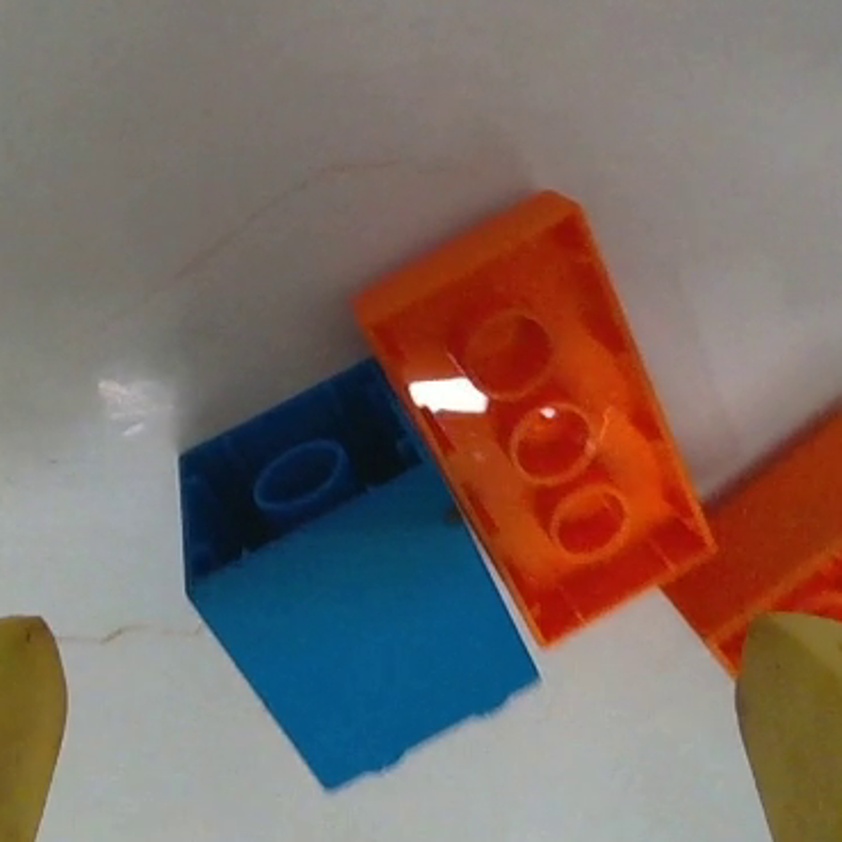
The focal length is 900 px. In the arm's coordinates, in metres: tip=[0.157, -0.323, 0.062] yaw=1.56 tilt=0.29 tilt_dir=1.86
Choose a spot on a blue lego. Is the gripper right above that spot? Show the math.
Blue lego: pixel (347, 601)
Where the gripper would land: (366, 586)
Gap right in the image ≈ -0.002 m
Gap up in the image ≈ -0.001 m
Image right, in the arm's axes = (cos(yaw), sin(yaw)) = (cos(1.56), sin(1.56)) = (0.011, 1.000)
Image up, in the arm's axes = (-sin(yaw), cos(yaw)) = (-1.000, 0.011)
Move = gap right · image right + gap up · image up = -0.002 · (0.011, 1.000) + (-0.001) · (-1.000, 0.011) = (0.001, -0.002) m
Goal = tip + move = (0.157, -0.323) + (0.001, -0.002) = (0.158, -0.325) m
Distance to move = √(0.001² + (-0.002)²) = 0.002 m
Lined up (within 0.02 m)? 0.002 < 0.02, so yes
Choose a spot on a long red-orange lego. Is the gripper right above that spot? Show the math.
Long red-orange lego: pixel (530, 407)
Where the gripper would land: (366, 586)
Gap right in the image ≈ 0.029 m
Gap up in the image ≈ 0.010 m
Image right, in the arm's axes = (cos(yaw), sin(yaw)) = (cos(1.56), sin(1.56)) = (0.011, 1.000)
Image up, in the arm's axes = (-sin(yaw), cos(yaw)) = (-1.000, 0.011)
Move = gap right · image right + gap up · image up = 0.029 · (0.011, 1.000) + 0.010 · (-1.000, 0.011) = (-0.010, 0.029) m
Goal = tip + move = (0.157, -0.323) + (-0.010, 0.029) = (0.147, -0.294) m
Distance to move = √((-0.010)² + 0.029²) = 0.031 m
Lined up (within 0.02 m)? 0.031 ≥ 0.02, so no
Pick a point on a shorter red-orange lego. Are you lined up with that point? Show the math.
Shorter red-orange lego: pixel (838, 532)
Where the gripper would land: (366, 586)
Gap right in the image ≈ 0.074 m
Gap up in the image ≈ -0.011 m (measured in the arm's xy plane; from this camera angle, the point appears above the landing spot)
Image right, in the arm's axes = (cos(yaw), sin(yaw)) = (cos(1.56), sin(1.56)) = (0.011, 1.000)
Image up, in the arm's axes = (-sin(yaw), cos(yaw)) = (-1.000, 0.011)
Move = gap right · image right + gap up · image up = 0.074 · (0.011, 1.000) + (-0.011) · (-1.000, 0.011) = (0.012, 0.074) m
Goal = tip + move = (0.157, -0.323) + (0.012, 0.074) = (0.169, -0.249) m
Distance to move = √(0.012² + 0.074²) = 0.075 m
Lined up (within 0.02 m)? 0.075 ≥ 0.02, so no
